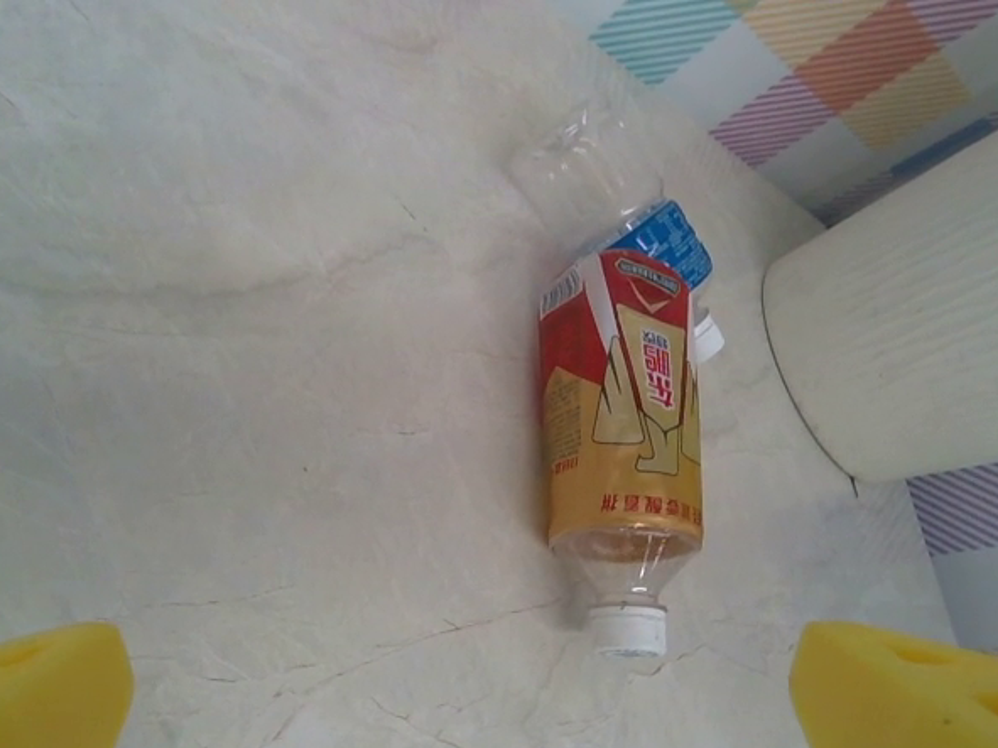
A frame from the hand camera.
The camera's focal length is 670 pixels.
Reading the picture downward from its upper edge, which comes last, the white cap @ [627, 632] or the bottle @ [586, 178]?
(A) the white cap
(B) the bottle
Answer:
A
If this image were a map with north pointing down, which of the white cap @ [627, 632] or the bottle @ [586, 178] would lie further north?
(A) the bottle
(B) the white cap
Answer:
B
